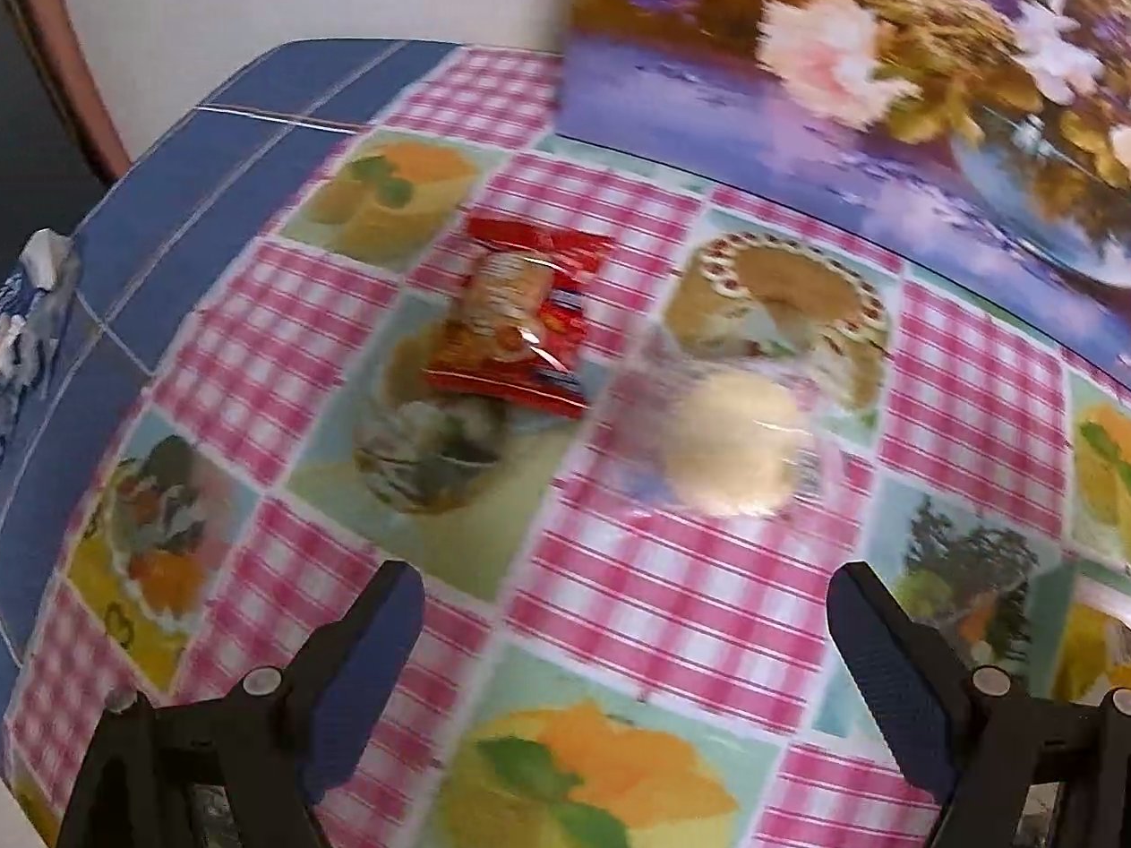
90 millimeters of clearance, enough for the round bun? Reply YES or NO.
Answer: YES
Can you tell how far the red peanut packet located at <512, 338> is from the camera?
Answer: approx. 217 millimeters
